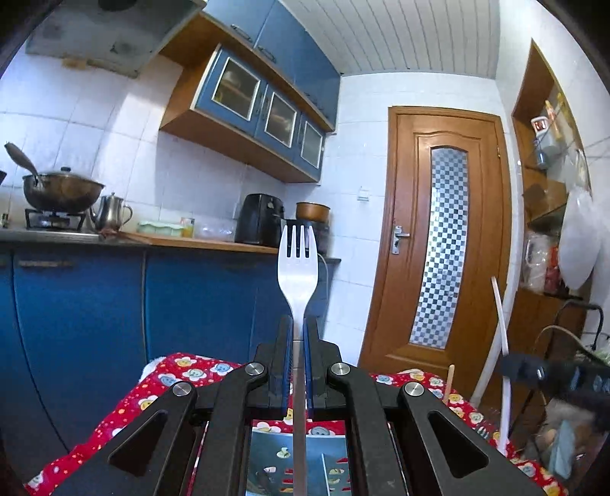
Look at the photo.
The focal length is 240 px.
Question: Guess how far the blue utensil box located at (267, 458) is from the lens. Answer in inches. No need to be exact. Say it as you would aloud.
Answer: Five inches.

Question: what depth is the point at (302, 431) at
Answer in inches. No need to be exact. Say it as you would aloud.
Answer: Four inches.

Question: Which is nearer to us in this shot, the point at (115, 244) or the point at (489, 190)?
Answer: The point at (115, 244).

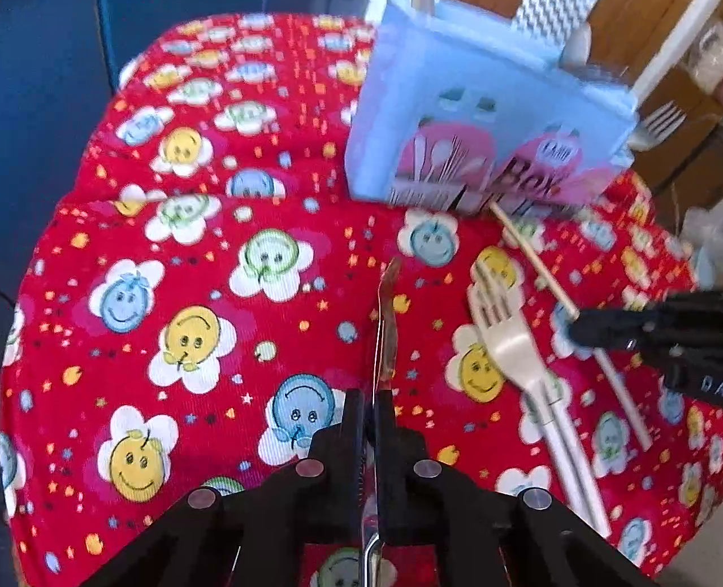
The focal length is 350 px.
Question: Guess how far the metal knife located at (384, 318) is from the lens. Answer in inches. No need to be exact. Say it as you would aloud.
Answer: Six inches.

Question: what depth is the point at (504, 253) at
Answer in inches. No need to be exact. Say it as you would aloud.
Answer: Eight inches.

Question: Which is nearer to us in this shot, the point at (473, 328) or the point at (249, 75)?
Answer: The point at (473, 328).

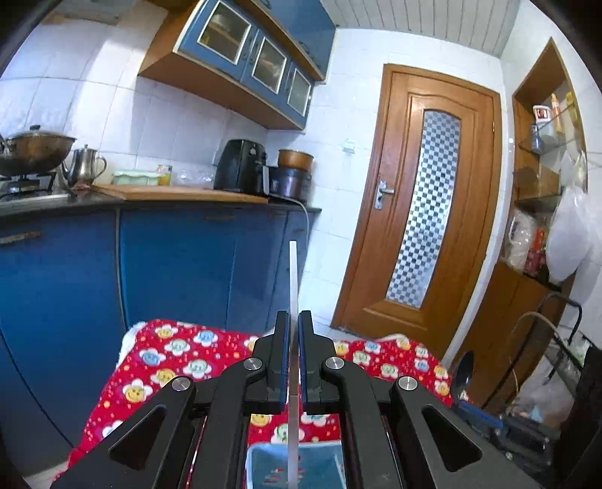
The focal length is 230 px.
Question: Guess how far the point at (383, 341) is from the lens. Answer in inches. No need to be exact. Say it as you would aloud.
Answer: Eighteen inches.

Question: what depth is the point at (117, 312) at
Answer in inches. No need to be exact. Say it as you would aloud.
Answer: Eighteen inches.

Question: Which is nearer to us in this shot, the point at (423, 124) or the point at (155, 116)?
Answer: The point at (155, 116).

